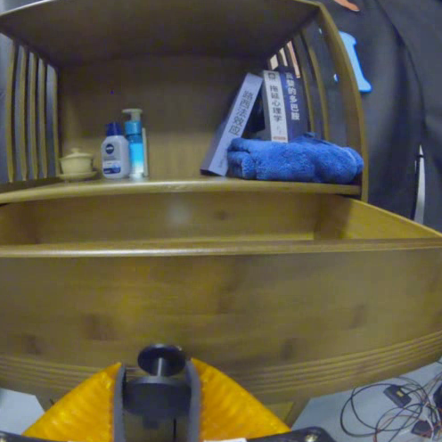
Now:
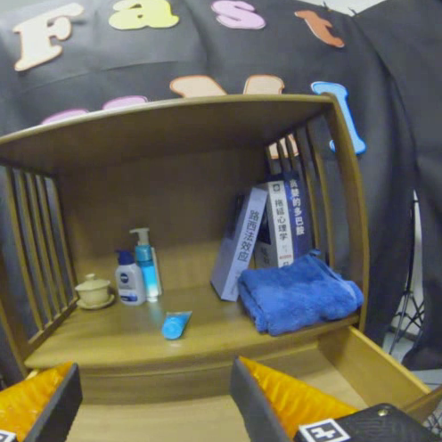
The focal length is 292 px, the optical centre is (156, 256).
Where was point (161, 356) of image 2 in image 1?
[141, 182]
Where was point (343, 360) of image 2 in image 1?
[339, 240]
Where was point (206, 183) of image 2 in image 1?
[206, 81]
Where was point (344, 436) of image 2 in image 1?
on the gripper
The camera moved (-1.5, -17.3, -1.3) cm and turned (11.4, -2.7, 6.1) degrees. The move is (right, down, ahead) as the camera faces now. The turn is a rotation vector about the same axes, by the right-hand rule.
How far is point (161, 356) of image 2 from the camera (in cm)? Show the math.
Same point in image 1: (141, 182)
Lens distortion: too large to triangulate
Estimated depth ~ 35.0 cm
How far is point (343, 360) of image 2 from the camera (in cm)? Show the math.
Same point in image 1: (339, 240)
Lens distortion: too large to triangulate
Estimated depth ~ 36.6 cm
